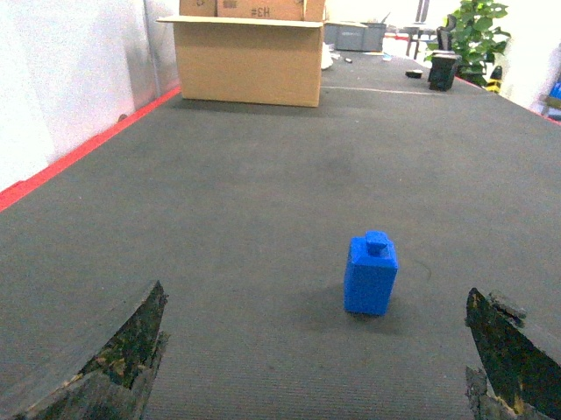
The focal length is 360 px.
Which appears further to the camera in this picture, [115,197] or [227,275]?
[115,197]

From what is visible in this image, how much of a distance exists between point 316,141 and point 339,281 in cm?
52.5

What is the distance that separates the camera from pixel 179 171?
0.70 m

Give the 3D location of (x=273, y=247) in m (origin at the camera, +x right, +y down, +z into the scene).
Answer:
(-0.021, 0.039, 0.488)

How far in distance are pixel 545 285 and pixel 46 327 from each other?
573 millimetres

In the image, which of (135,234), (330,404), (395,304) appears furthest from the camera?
(135,234)

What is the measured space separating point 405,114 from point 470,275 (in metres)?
0.83

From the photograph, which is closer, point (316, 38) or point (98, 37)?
point (98, 37)

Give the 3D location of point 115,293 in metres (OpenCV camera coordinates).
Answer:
(-0.197, 0.085, 0.403)

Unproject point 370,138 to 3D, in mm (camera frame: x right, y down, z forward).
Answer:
(212, -208, 913)

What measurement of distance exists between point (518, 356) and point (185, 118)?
3.409 ft

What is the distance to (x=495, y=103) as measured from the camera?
1.35m

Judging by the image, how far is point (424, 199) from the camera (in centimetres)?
63.0

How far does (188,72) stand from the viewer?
113.8 cm

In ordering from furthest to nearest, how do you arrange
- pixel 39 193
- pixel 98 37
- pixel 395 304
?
pixel 98 37, pixel 39 193, pixel 395 304

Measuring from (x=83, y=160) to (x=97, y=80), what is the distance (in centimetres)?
27.1

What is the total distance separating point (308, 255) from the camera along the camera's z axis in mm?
474

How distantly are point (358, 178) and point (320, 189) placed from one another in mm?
99

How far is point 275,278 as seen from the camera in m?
0.43

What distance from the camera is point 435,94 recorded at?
4.792 feet

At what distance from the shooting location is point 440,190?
2.185ft

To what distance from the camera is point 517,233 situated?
0.55m

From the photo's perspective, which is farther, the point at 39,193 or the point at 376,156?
the point at 376,156
